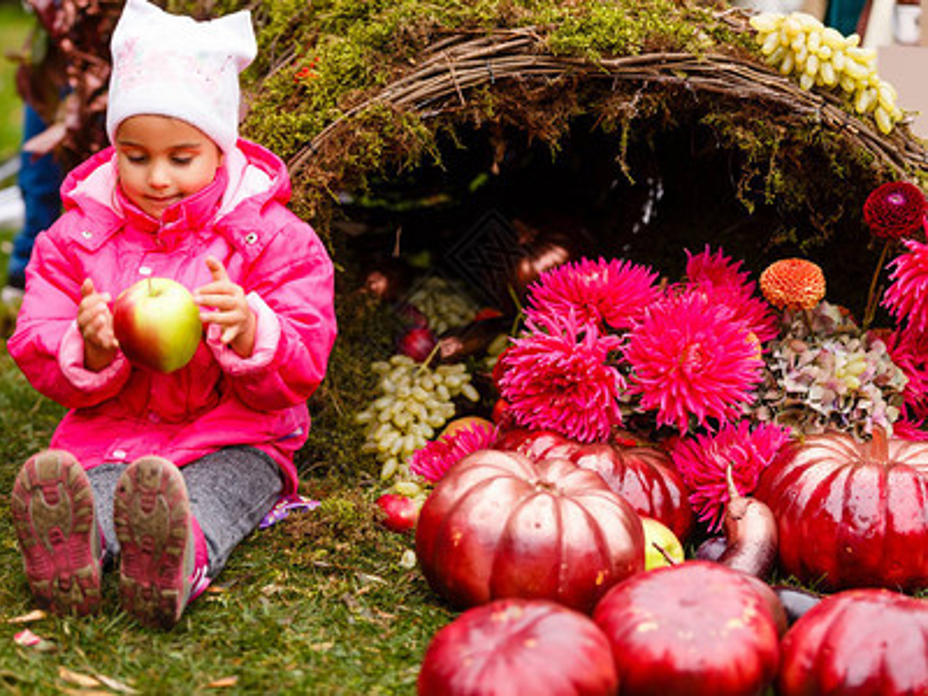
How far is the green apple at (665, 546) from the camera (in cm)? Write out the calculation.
Edge pixels: (649, 517), (649, 570)
Actual size ≈ 12.7 cm
Size in pixels = 570 − 517 = 53 px
Focal length ≈ 1150 px
Depth = focal length × actual size ÷ size in pixels = 1150 × 12.7 ÷ 53 = 275.6 cm
